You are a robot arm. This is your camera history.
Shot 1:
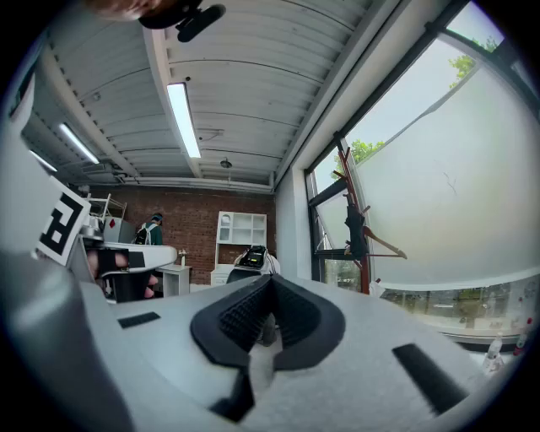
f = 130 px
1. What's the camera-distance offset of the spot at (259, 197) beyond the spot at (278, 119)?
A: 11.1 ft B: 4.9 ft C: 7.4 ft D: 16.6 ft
B: 4.9 ft
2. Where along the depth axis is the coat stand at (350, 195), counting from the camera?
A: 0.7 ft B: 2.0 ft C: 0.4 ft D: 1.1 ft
B: 2.0 ft
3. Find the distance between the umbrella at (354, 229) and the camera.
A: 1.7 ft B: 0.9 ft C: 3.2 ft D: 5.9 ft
A: 1.7 ft
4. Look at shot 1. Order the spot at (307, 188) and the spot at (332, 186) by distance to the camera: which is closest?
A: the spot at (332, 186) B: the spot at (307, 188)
A: the spot at (332, 186)
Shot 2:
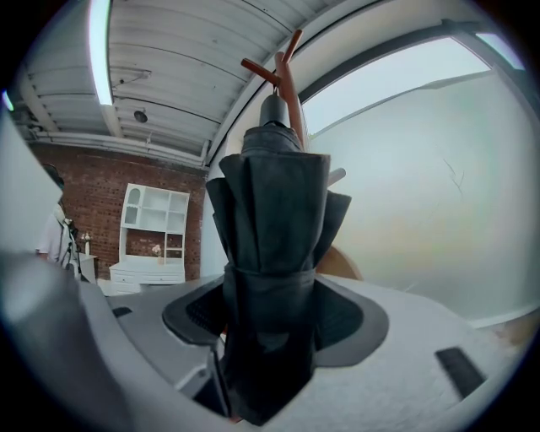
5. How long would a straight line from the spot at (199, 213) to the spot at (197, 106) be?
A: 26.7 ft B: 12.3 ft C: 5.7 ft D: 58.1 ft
C: 5.7 ft
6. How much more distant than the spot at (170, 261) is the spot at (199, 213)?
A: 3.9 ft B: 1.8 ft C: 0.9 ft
B: 1.8 ft
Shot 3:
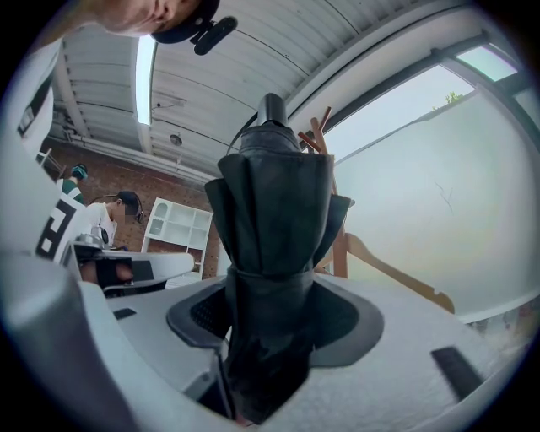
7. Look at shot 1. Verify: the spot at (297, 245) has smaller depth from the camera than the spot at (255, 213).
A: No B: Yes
B: Yes
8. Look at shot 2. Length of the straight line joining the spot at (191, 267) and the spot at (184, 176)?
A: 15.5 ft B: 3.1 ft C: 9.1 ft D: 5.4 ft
D: 5.4 ft
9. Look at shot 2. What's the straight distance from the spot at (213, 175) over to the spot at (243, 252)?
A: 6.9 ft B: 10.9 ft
A: 6.9 ft
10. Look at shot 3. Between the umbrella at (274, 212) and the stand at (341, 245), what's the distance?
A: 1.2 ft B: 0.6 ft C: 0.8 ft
C: 0.8 ft
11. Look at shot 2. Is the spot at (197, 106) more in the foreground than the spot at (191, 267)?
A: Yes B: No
A: Yes
